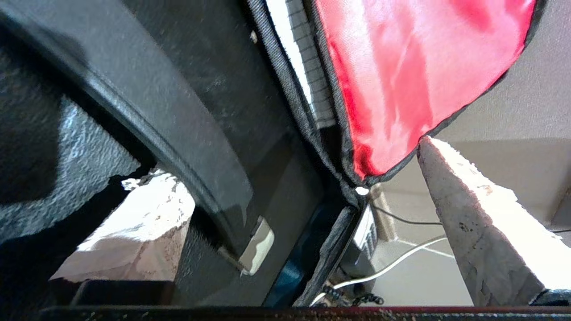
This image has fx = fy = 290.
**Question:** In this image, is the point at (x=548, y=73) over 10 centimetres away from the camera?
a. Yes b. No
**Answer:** a

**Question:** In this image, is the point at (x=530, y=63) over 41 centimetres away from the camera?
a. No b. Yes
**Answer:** a

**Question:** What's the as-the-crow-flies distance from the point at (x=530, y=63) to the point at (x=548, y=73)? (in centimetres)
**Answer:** 1.7 centimetres

